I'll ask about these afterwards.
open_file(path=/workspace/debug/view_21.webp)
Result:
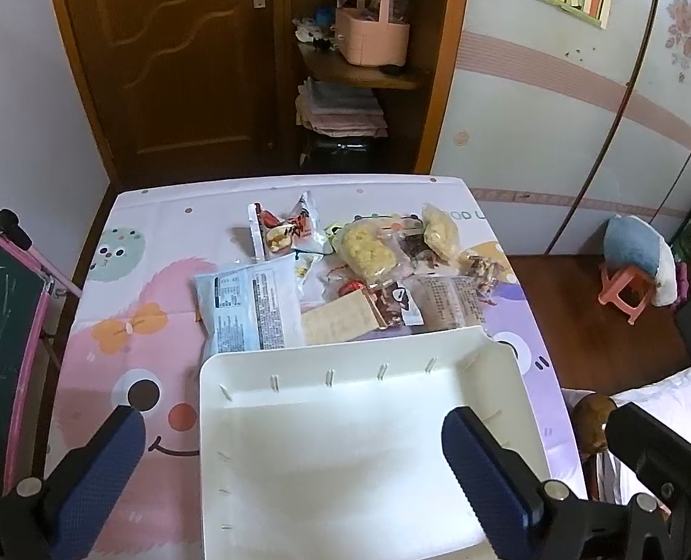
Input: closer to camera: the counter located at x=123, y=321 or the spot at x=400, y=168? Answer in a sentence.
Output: Looking at the counter located at x=123, y=321 and the spot at x=400, y=168, the camera sits closer to the counter located at x=123, y=321.
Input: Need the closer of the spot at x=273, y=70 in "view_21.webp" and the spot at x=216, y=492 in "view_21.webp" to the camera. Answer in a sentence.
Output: Of the spot at x=273, y=70 in "view_21.webp" and the spot at x=216, y=492 in "view_21.webp", nearest the camera position is the spot at x=216, y=492 in "view_21.webp".
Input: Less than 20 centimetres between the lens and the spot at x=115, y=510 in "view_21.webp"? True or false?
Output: false
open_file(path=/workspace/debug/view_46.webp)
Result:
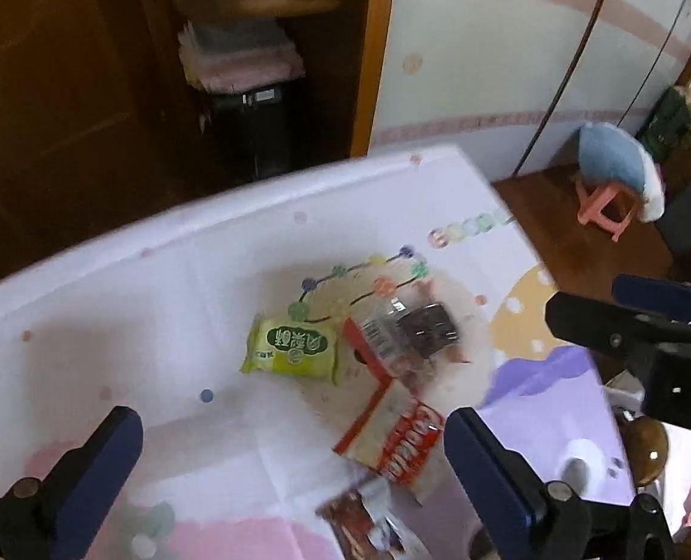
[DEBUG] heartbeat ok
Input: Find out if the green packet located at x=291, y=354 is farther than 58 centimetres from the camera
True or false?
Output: false
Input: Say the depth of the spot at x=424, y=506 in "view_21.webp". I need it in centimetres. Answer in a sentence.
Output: The distance from the camera to the spot at x=424, y=506 in "view_21.webp" is 32.9 centimetres.
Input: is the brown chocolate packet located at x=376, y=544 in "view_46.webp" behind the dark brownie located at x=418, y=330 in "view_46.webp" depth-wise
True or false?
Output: false
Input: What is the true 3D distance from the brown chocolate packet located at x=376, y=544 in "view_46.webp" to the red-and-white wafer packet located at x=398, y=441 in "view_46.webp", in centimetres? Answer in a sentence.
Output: A straight line from the brown chocolate packet located at x=376, y=544 in "view_46.webp" to the red-and-white wafer packet located at x=398, y=441 in "view_46.webp" would be 7.8 centimetres long.
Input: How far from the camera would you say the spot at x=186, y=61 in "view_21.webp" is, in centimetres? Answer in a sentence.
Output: The estimated depth of the spot at x=186, y=61 in "view_21.webp" from the camera is 121.7 centimetres.
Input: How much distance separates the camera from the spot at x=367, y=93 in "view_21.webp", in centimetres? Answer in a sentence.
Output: Along the camera's viewing axis, the spot at x=367, y=93 in "view_21.webp" is 129.8 centimetres out.
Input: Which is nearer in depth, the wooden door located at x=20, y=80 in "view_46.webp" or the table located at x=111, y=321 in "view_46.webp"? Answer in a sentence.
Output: Out of the wooden door located at x=20, y=80 in "view_46.webp" and the table located at x=111, y=321 in "view_46.webp", closest to the camera is the table.
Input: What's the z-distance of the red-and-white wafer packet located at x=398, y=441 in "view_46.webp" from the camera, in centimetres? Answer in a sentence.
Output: From where the picture was taken, the red-and-white wafer packet located at x=398, y=441 in "view_46.webp" is about 24.6 centimetres away.
